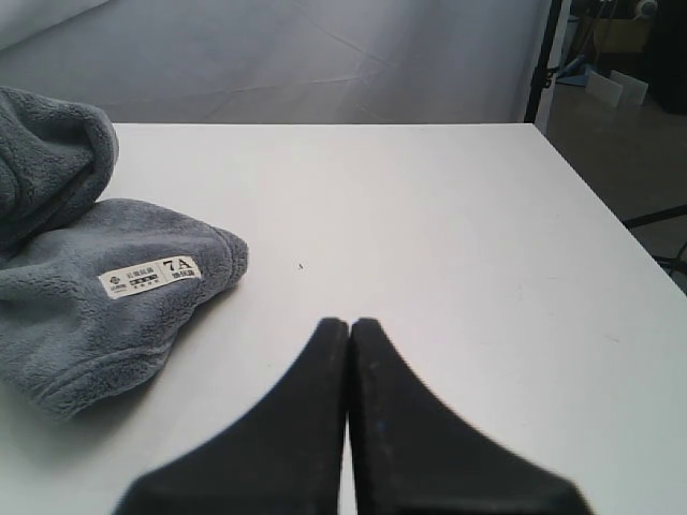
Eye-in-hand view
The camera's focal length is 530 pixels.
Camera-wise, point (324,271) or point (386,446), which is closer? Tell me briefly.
point (386,446)

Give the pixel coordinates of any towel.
(97,299)

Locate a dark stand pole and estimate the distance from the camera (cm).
(545,59), 90 cm

